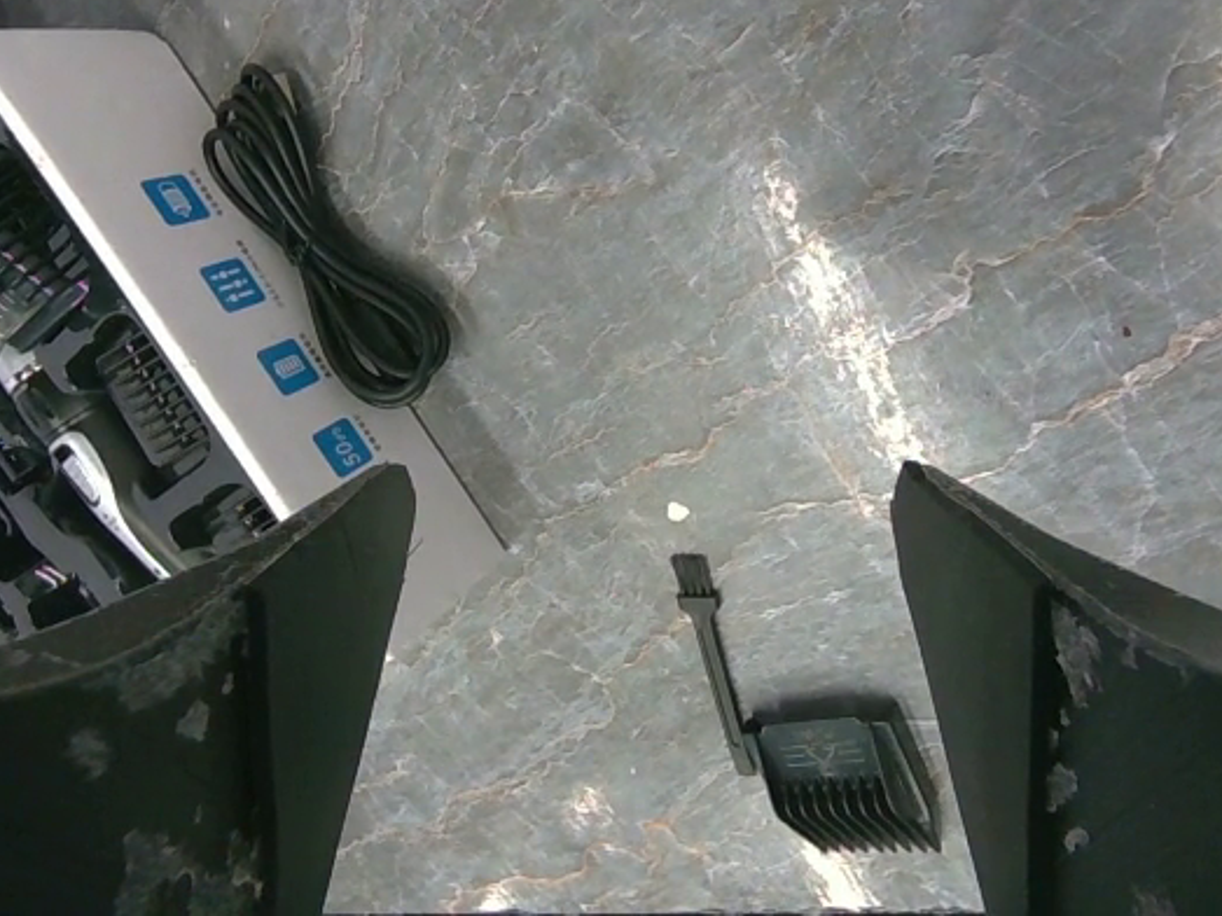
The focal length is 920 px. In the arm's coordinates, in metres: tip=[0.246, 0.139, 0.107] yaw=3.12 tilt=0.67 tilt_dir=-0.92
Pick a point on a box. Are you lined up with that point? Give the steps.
Box: at (103, 108)
Spot straight below the gripper: (825, 318)
Gap right in the image: about -0.205 m
Gap up in the image: about 0.050 m
Image right, in the arm's axes = (cos(yaw), sin(yaw)) = (cos(3.12), sin(3.12)) = (-1.000, 0.022)
Image up, in the arm's axes = (-sin(yaw), cos(yaw)) = (-0.022, -1.000)
Move = gap right * image right + gap up * image up = -0.205 * (-1.000, 0.022) + 0.050 * (-0.022, -1.000) = (0.204, -0.055) m
New position = tip + move = (0.246, 0.139) + (0.204, -0.055) = (0.450, 0.084) m
Distance to move = sqrt(0.204^2 + (-0.055)^2) = 0.211 m
Lined up (within 0.02 m)? 0.211 >= 0.02, so no
